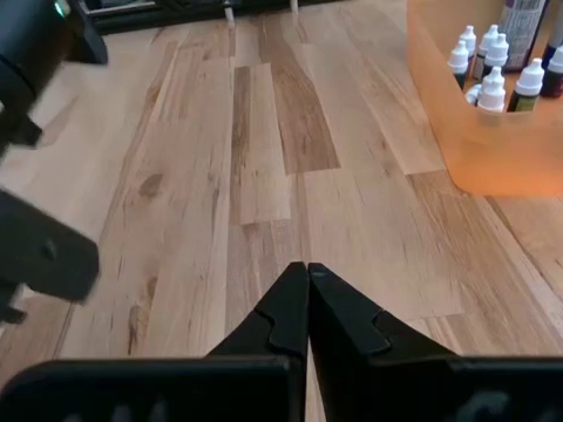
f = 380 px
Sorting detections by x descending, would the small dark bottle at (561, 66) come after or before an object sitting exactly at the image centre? before
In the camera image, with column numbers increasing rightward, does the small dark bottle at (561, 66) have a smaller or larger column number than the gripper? larger
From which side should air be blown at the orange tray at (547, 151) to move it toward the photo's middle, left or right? right
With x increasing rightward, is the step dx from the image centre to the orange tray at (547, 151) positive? yes
